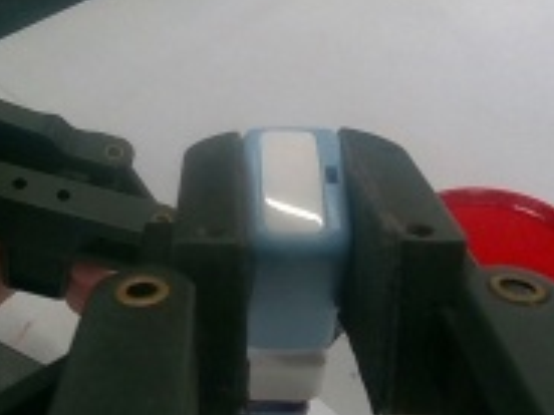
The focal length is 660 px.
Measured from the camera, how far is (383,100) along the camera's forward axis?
34.6 centimetres

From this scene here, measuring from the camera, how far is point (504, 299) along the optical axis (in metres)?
0.07

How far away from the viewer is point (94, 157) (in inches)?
6.12

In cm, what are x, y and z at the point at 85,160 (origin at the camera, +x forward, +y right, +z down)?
(15.4, -4.6, -1.1)

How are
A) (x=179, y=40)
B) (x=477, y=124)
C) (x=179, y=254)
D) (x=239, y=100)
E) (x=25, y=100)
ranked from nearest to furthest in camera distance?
(x=179, y=254), (x=477, y=124), (x=239, y=100), (x=25, y=100), (x=179, y=40)

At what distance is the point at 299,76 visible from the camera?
37.7cm

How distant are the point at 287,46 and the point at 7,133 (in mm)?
280

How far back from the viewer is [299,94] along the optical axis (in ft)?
1.19

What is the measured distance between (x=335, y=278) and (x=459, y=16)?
356 millimetres

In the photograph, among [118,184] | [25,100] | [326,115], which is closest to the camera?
[118,184]

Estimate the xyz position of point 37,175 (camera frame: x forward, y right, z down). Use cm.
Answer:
(14.5, -5.4, -0.7)

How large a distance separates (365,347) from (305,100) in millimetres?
284

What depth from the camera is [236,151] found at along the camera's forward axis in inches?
3.74

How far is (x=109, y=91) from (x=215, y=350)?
13.60 inches

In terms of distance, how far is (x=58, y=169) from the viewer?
0.508ft

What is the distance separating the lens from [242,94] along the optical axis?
1.215 ft

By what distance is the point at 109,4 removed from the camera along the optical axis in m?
0.50

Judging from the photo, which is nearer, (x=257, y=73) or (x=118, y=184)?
(x=118, y=184)

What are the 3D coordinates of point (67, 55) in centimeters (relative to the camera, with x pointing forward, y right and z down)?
(44.1, -14.6, -10.6)

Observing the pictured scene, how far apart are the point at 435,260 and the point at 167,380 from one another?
3.3 centimetres

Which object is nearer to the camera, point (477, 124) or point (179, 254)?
point (179, 254)

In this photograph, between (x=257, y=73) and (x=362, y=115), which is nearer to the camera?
(x=362, y=115)
